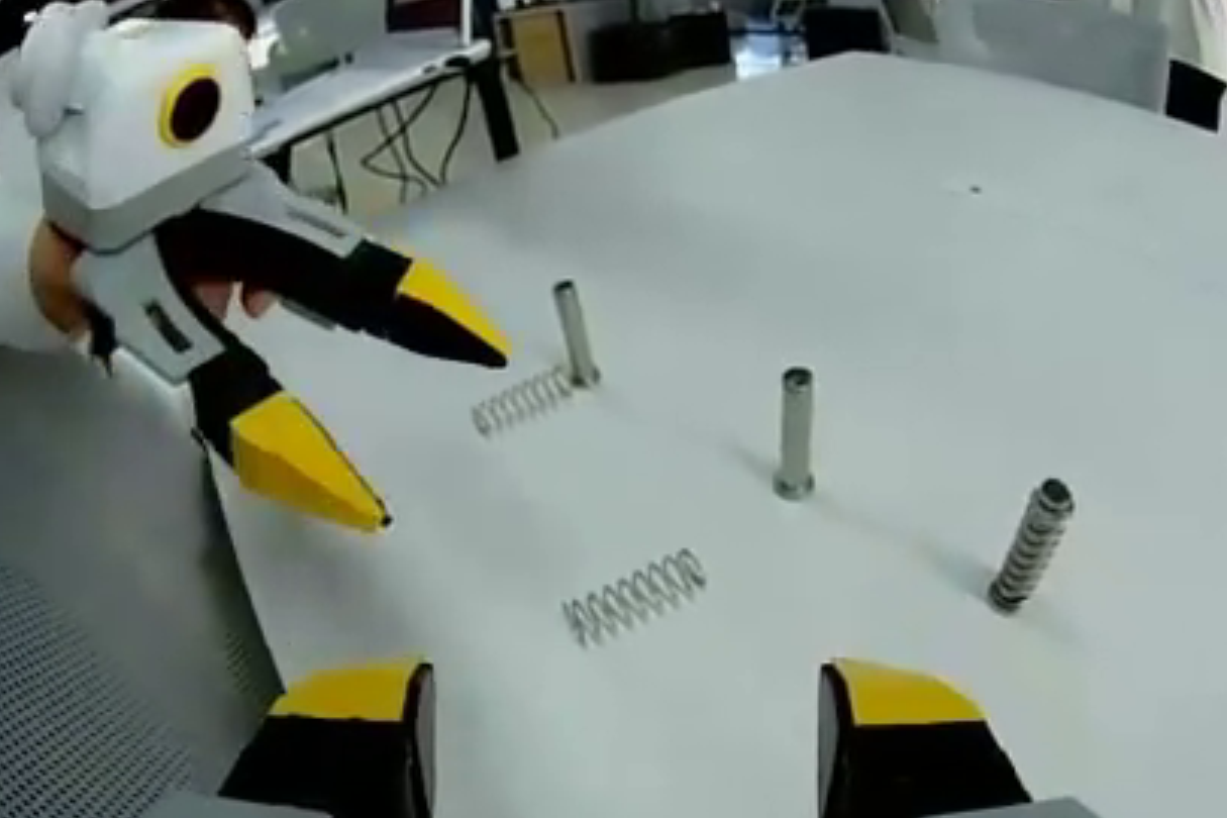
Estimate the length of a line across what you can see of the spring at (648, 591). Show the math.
Physical size ≈ 5.4 cm
Opposite edges: (569, 629), (701, 567)
Size in the image = sqrt((701 - 569)^2 + (629 - 567)^2) = 146 px
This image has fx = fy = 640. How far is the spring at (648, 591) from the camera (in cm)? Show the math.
Depth = focal length * physical size / size in the image = 640 * 5.4 / 146 = 23.7 cm
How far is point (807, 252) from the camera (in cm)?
41.9
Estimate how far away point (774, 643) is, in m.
0.202
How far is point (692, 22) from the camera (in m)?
4.598
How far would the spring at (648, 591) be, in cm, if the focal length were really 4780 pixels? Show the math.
Depth = focal length * physical size / size in the image = 4780 * 5.4 / 146 = 176.8 cm
